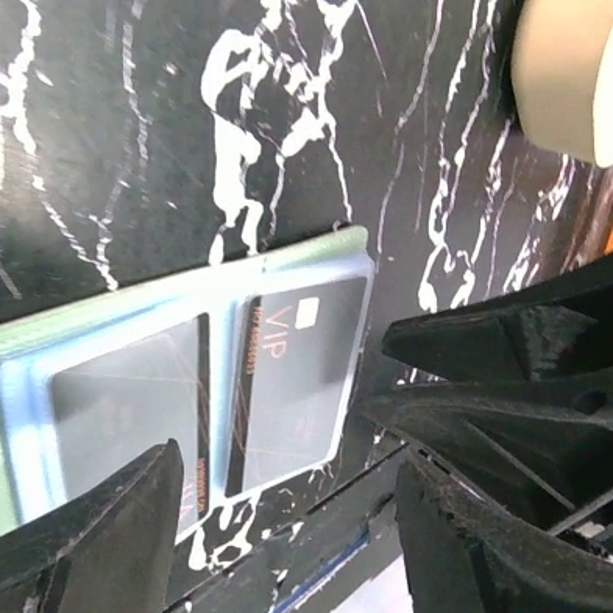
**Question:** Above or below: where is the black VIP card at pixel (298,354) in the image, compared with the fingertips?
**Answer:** above

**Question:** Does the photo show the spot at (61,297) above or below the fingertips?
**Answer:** above

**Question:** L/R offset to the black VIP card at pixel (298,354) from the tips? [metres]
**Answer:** right by 0.003

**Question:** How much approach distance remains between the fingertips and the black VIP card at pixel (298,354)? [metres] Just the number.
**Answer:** 0.068

